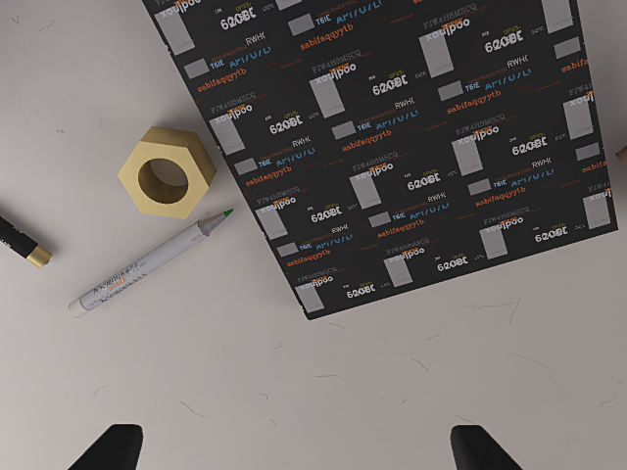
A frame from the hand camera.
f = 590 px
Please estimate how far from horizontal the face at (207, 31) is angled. Around 0°.
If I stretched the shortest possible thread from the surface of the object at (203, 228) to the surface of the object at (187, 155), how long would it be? Around 0.010 metres.
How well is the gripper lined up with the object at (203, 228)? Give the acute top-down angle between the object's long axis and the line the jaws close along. Around 37°.
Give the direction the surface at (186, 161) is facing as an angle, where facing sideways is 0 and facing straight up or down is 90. Around 89°.
